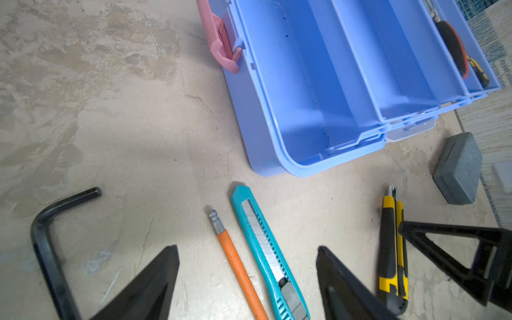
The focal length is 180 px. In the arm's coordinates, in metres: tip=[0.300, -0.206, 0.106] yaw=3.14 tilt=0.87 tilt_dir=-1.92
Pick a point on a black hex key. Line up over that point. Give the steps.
Black hex key: at (44, 235)
Where the gripper would land: (208, 241)
Gap right in the picture ≈ -0.121 m
Gap up in the picture ≈ 0.009 m
Picture right, in the arm's axes = (cos(yaw), sin(yaw)) = (cos(3.14), sin(3.14)) = (-1.000, 0.002)
Picture up, in the arm's axes = (-sin(yaw), cos(yaw)) = (-0.002, -1.000)
Move = gap right × picture right + gap up × picture up = -0.121 × (-1.000, 0.002) + 0.009 × (-0.002, -1.000) = (0.121, -0.009) m
Goal = tip + move = (0.300, -0.206) + (0.121, -0.009) = (0.421, -0.215) m
Length of the move = √(0.121² + (-0.009)²) = 0.121 m
Already lined up (within 0.02 m)? 0.121 ≥ 0.02, so no
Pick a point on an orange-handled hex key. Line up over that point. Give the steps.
Orange-handled hex key: at (235, 263)
Where the gripper would land: (208, 241)
Gap right in the picture ≈ 0.025 m
Gap up in the picture ≈ -0.018 m
Picture right, in the arm's axes = (cos(yaw), sin(yaw)) = (cos(3.14), sin(3.14)) = (-1.000, 0.002)
Picture up, in the arm's axes = (-sin(yaw), cos(yaw)) = (-0.002, -1.000)
Move = gap right × picture right + gap up × picture up = 0.025 × (-1.000, 0.002) + (-0.018) × (-0.002, -1.000) = (-0.025, 0.018) m
Goal = tip + move = (0.300, -0.206) + (-0.025, 0.018) = (0.275, -0.188) m
Length of the move = √((-0.025)² + 0.018²) = 0.031 m
Already lined up (within 0.02 m)? 0.031 ≥ 0.02, so no
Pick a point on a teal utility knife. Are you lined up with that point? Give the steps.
Teal utility knife: at (266, 255)
Where the gripper would land: (208, 241)
Gap right in the picture ≈ 0.058 m
Gap up in the picture ≈ -0.014 m
Picture right, in the arm's axes = (cos(yaw), sin(yaw)) = (cos(3.14), sin(3.14)) = (-1.000, 0.002)
Picture up, in the arm's axes = (-sin(yaw), cos(yaw)) = (-0.002, -1.000)
Move = gap right × picture right + gap up × picture up = 0.058 × (-1.000, 0.002) + (-0.014) × (-0.002, -1.000) = (-0.058, 0.014) m
Goal = tip + move = (0.300, -0.206) + (-0.058, 0.014) = (0.242, -0.192) m
Length of the move = √((-0.058)² + 0.014²) = 0.060 m
Lined up (within 0.02 m)? 0.060 ≥ 0.02, so no
